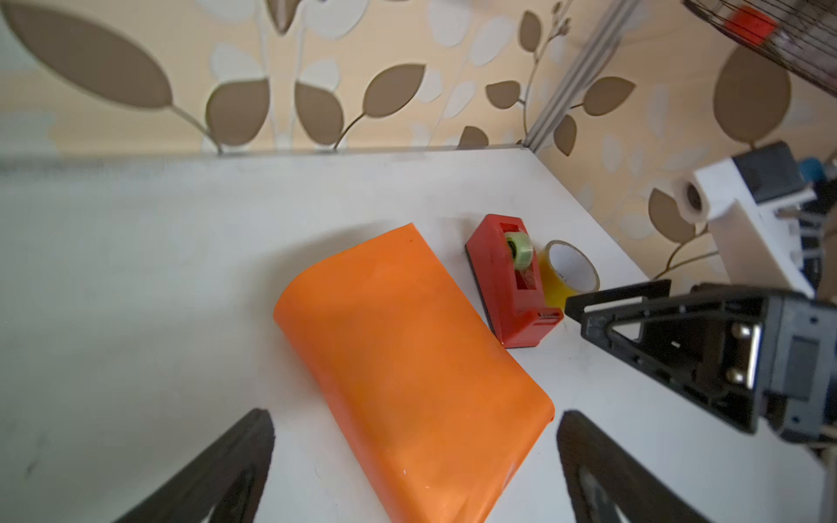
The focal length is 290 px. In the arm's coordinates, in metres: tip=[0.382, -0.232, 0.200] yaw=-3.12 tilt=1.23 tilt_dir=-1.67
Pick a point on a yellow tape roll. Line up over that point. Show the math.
Yellow tape roll: at (570, 271)
Going straight down, the gripper lands at: (339, 501)
Gap right in the image ≈ 0.271 m
Gap up in the image ≈ 0.238 m
Image right, in the arm's axes = (cos(yaw), sin(yaw)) = (cos(-3.12), sin(-3.12)) = (-1.000, -0.022)
Image up, in the arm's axes = (-sin(yaw), cos(yaw)) = (0.022, -1.000)
Move = gap right · image right + gap up · image up = 0.271 · (-1.000, -0.022) + 0.238 · (0.022, -1.000) = (-0.266, -0.244) m
Target = tip + move = (0.382, -0.232) + (-0.266, -0.244) = (0.116, -0.476) m
Length of the move = √((-0.266)² + (-0.244)²) = 0.361 m
Lined up before moving (within 0.02 m)? 0.361 ≥ 0.02, so no
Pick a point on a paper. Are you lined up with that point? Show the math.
Paper: at (408, 362)
Going straight down, the gripper lands at: (339, 501)
Gap right in the image ≈ 0.032 m
Gap up in the image ≈ 0.076 m
Image right, in the arm's axes = (cos(yaw), sin(yaw)) = (cos(-3.12), sin(-3.12)) = (-1.000, -0.022)
Image up, in the arm's axes = (-sin(yaw), cos(yaw)) = (0.022, -1.000)
Move = gap right · image right + gap up · image up = 0.032 · (-1.000, -0.022) + 0.076 · (0.022, -1.000) = (-0.030, -0.077) m
Target = tip + move = (0.382, -0.232) + (-0.030, -0.077) = (0.352, -0.309) m
Length of the move = √((-0.030)² + (-0.077)²) = 0.083 m
Lined up (within 0.02 m)? 0.083 ≥ 0.02, so no
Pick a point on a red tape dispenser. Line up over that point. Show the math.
Red tape dispenser: at (511, 290)
Going straight down, the gripper lands at: (339, 501)
Gap right in the image ≈ 0.160 m
Gap up in the image ≈ 0.181 m
Image right, in the arm's axes = (cos(yaw), sin(yaw)) = (cos(-3.12), sin(-3.12)) = (-1.000, -0.022)
Image up, in the arm's axes = (-sin(yaw), cos(yaw)) = (0.022, -1.000)
Move = gap right · image right + gap up · image up = 0.160 · (-1.000, -0.022) + 0.181 · (0.022, -1.000) = (-0.156, -0.185) m
Target = tip + move = (0.382, -0.232) + (-0.156, -0.185) = (0.226, -0.417) m
Length of the move = √((-0.156)² + (-0.185)²) = 0.242 m
Lined up before moving (within 0.02 m)? 0.242 ≥ 0.02, so no
